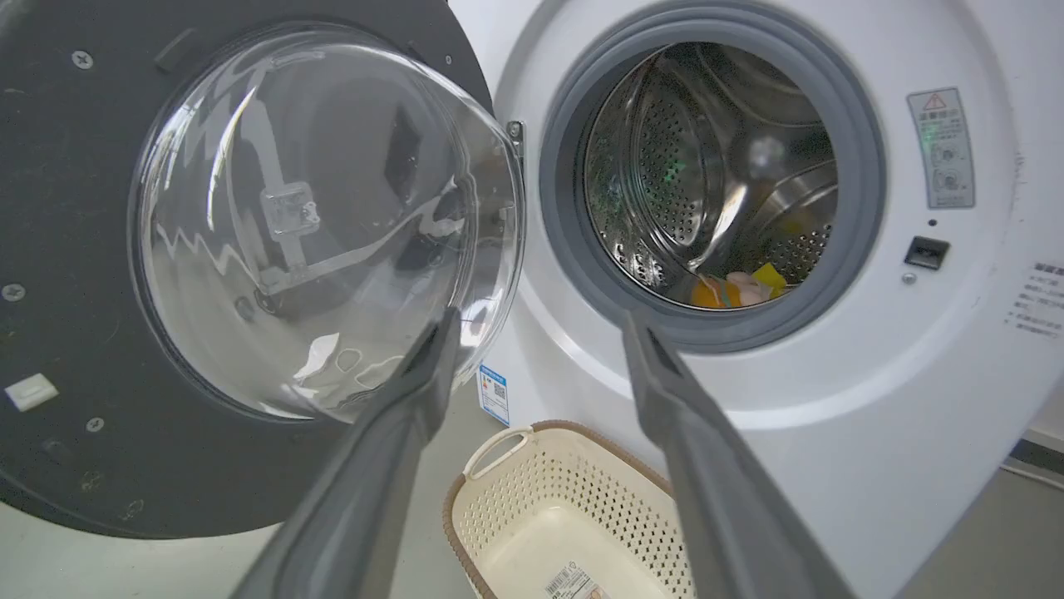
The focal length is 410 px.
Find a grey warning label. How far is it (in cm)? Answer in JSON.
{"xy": [936, 109], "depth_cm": 25.7}
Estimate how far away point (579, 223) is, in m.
0.531
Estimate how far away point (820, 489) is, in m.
0.387
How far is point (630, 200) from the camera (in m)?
0.805
